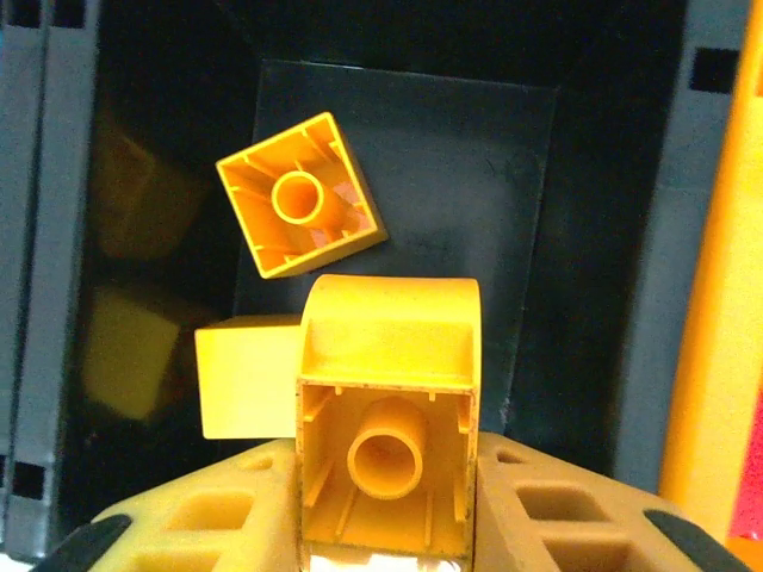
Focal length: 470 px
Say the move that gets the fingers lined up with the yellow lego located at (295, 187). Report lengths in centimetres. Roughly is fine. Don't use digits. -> Left two centimetres; up four centimetres.
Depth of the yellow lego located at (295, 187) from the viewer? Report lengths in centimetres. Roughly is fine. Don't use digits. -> Twelve centimetres.
